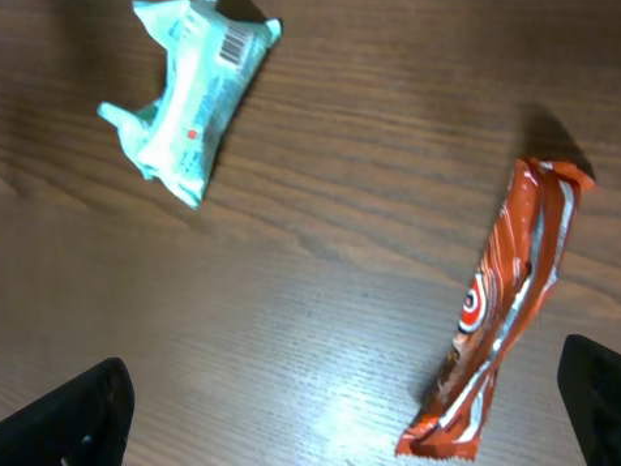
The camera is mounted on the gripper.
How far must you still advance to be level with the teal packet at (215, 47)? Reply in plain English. Moving straight along its axis, the tool tip reaches the level of the teal packet at (215, 47) after 18.7 cm.
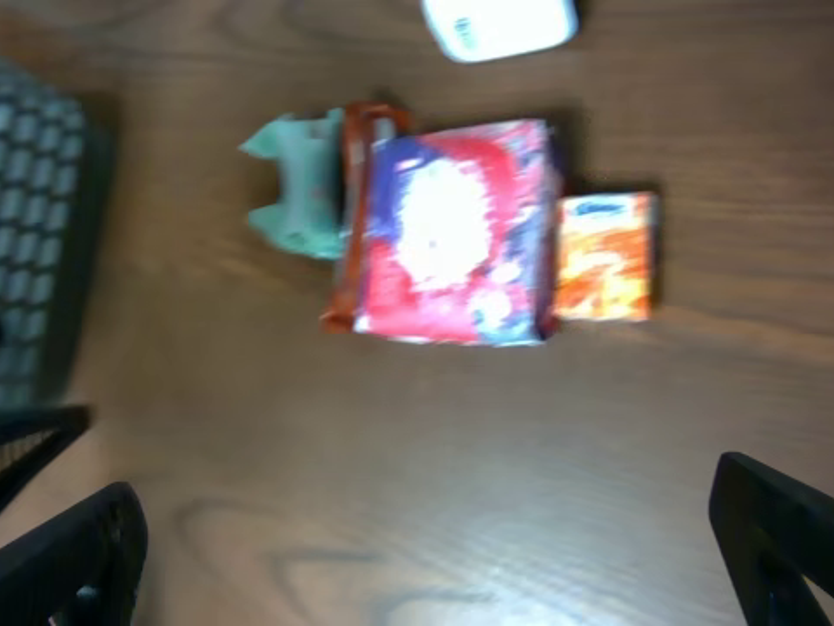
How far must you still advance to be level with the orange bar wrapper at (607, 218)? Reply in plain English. Moving straight along its axis, the tool tip reaches the level of the orange bar wrapper at (607, 218) after 24.4 cm.
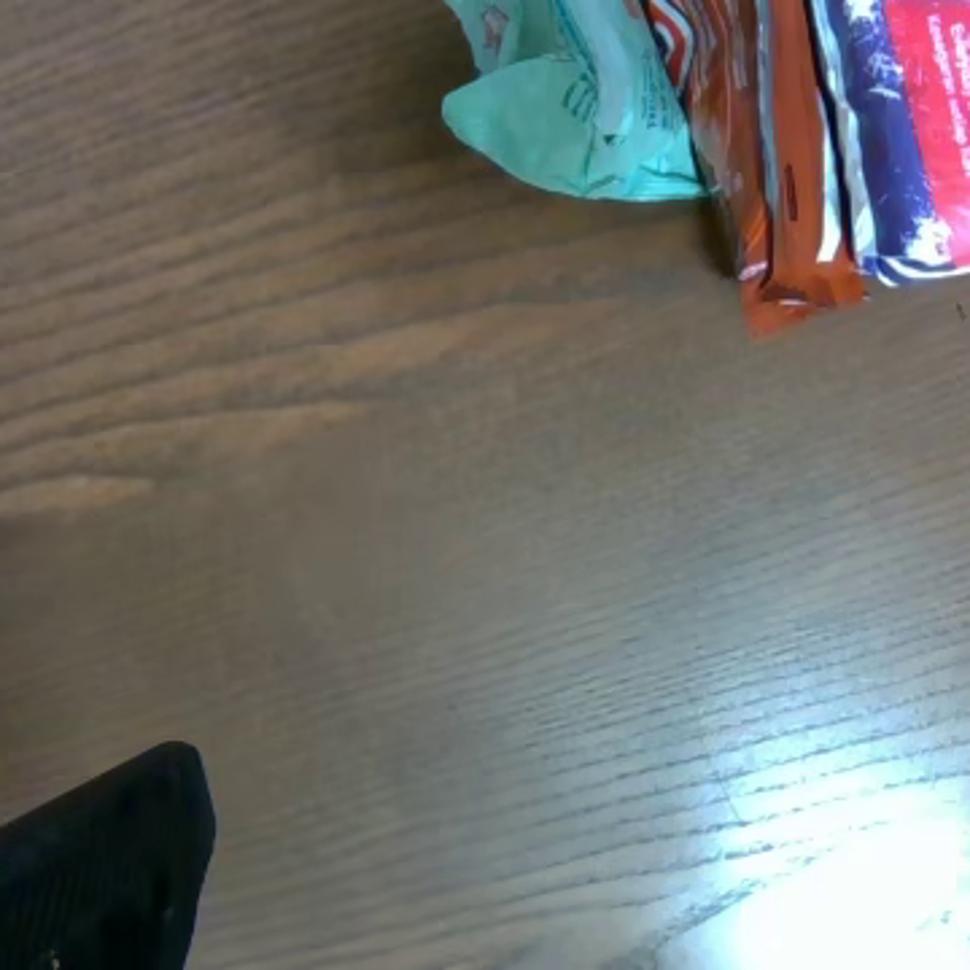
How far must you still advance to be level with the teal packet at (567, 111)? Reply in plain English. Moving straight along its axis, the tool tip reaches the level of the teal packet at (567, 111) after 17.3 cm.
